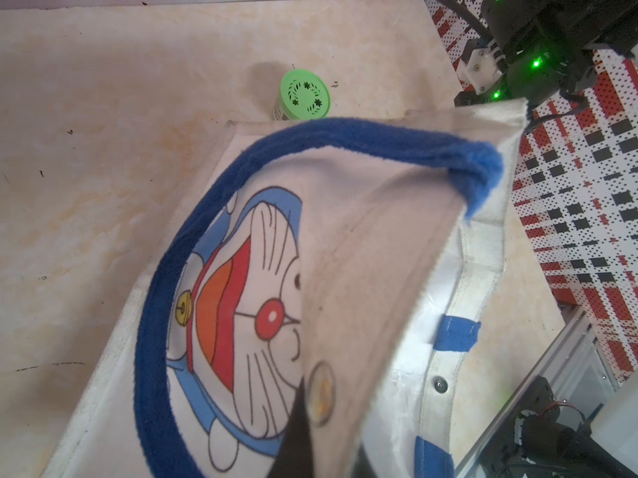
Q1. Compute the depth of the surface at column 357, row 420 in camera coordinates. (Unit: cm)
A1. 6.5 cm

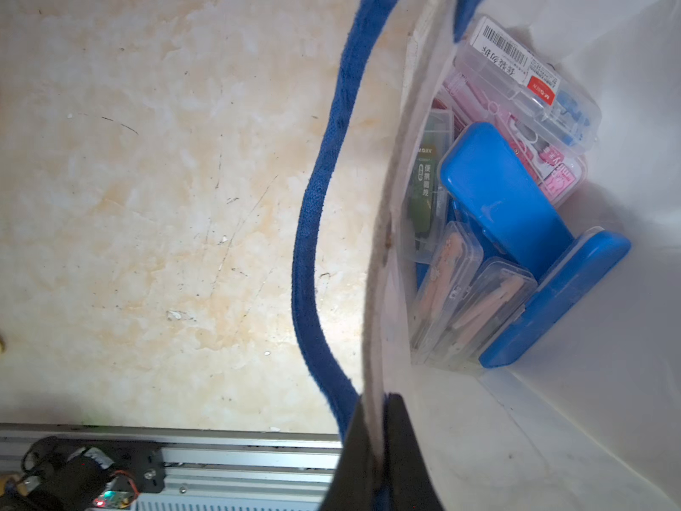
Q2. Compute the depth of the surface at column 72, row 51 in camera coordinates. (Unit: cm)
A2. 35.0 cm

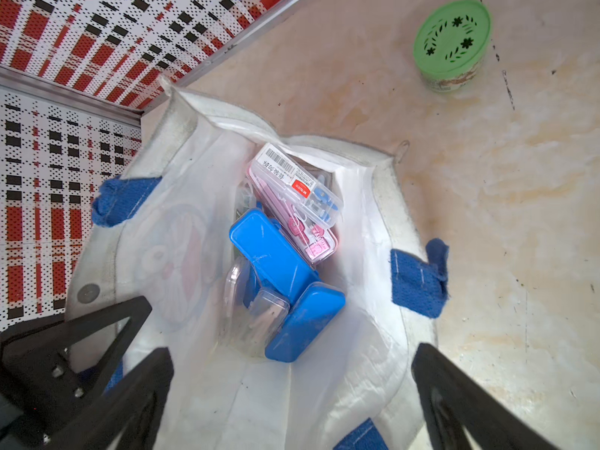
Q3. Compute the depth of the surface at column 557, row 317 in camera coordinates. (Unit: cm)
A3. 26.1 cm

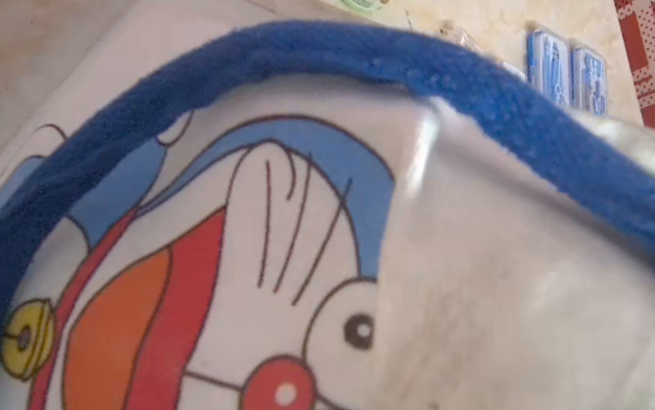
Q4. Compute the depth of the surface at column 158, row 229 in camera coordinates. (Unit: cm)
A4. 15.0 cm

